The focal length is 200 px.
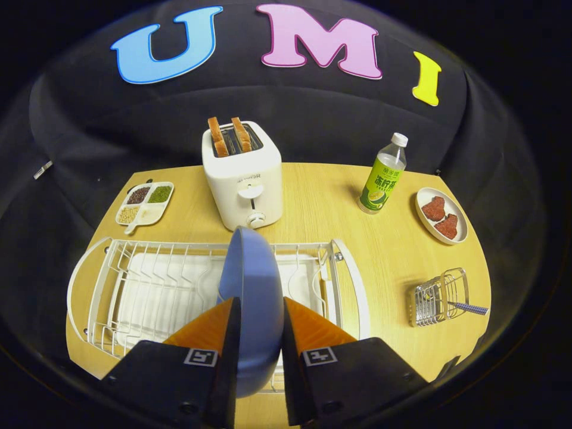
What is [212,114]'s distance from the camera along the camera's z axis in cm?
43.7

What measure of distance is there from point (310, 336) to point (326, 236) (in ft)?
1.017

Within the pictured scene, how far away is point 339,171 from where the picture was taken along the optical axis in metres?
0.545

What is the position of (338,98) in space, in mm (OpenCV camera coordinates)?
(159, -374, 445)

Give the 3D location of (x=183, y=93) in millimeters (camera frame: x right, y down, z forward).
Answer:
(-251, -370, 360)

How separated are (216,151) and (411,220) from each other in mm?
480

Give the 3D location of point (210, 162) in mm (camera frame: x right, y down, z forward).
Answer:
(-115, -93, 275)

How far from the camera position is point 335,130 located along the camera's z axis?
1.769 ft

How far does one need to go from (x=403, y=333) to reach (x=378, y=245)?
21.8 cm

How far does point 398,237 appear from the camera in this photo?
15.45 inches

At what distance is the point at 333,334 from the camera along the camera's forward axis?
0.279 ft

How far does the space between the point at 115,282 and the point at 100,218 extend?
0.531m

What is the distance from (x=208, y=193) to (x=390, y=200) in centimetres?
47.4

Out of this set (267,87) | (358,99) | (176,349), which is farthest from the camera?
(358,99)

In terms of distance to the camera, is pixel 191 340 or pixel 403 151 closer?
pixel 191 340

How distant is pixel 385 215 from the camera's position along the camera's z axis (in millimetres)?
437

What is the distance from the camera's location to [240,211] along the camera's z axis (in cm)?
33.2

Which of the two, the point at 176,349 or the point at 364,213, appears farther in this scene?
the point at 364,213

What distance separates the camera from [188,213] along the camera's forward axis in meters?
0.399

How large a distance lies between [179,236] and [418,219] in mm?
580

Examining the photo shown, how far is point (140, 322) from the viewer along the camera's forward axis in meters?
0.212

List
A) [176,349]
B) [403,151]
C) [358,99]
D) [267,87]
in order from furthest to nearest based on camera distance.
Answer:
[358,99], [267,87], [403,151], [176,349]

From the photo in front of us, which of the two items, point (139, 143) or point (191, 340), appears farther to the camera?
point (139, 143)
